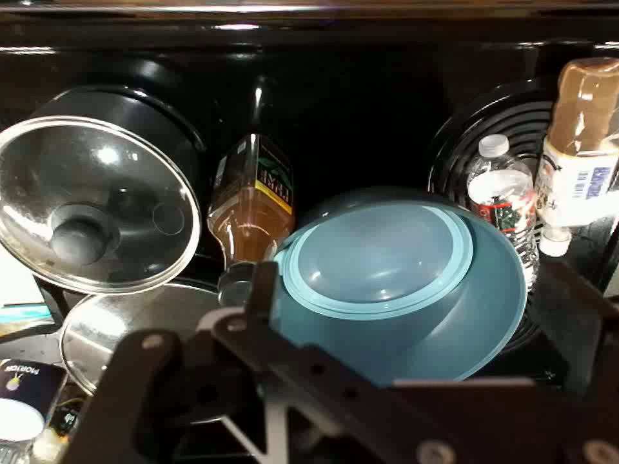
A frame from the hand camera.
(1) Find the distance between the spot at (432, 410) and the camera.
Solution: About 8.8 centimetres.
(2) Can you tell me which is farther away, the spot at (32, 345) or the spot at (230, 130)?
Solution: The spot at (32, 345).
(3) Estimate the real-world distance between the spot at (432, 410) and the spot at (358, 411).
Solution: About 1.7 centimetres.
